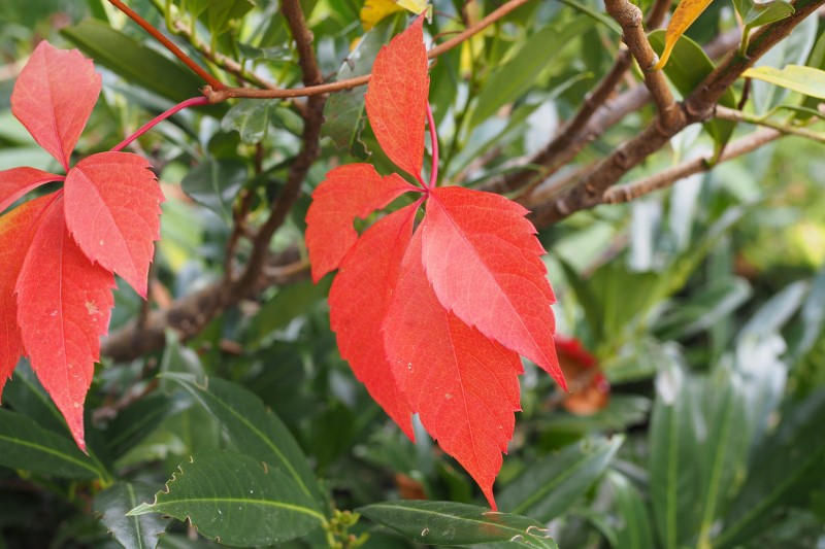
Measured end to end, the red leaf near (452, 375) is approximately 93 mm.
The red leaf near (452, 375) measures 38 mm across.
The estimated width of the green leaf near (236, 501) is 35 mm.
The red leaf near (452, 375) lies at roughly 394 mm from the camera.
